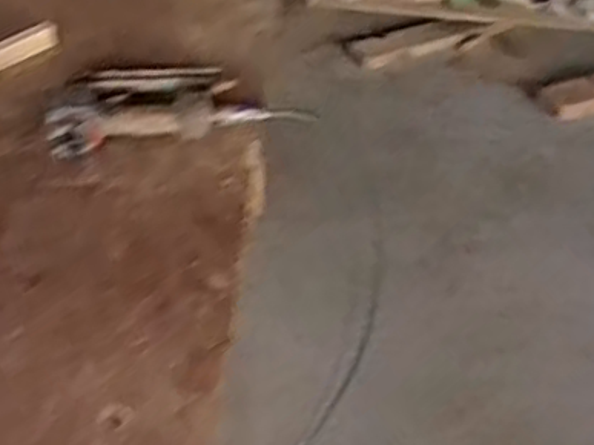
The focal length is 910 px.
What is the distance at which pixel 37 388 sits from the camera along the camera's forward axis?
815 mm

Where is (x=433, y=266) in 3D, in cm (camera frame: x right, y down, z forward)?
(26.7, 8.6, 181.3)

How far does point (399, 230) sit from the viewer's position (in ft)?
6.060

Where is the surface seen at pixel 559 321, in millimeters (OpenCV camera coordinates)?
(492, 187, 1749)

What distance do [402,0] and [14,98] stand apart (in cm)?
128.5

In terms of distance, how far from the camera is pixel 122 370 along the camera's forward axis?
847 millimetres

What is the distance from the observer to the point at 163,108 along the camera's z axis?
1096 mm

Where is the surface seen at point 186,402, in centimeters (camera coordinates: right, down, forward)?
(-10.2, 16.6, 82.7)

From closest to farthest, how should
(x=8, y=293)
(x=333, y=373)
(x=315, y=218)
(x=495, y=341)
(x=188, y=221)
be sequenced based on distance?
(x=8, y=293) → (x=188, y=221) → (x=333, y=373) → (x=495, y=341) → (x=315, y=218)

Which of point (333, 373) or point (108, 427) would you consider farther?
point (333, 373)

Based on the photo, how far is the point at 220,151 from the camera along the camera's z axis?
3.501 ft

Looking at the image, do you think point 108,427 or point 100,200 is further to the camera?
point 100,200

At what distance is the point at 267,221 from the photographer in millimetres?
2180

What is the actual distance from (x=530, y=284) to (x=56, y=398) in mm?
1136

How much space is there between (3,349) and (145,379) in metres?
0.140

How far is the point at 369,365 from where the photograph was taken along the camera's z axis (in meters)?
1.562

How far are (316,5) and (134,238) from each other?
4.691ft

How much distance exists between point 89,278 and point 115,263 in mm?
31

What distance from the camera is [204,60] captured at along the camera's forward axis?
1.229m

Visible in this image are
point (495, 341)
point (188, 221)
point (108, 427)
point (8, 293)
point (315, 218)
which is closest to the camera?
point (108, 427)

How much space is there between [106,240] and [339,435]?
0.740m

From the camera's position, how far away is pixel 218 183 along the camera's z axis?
103.5 centimetres

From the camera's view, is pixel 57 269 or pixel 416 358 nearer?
pixel 57 269
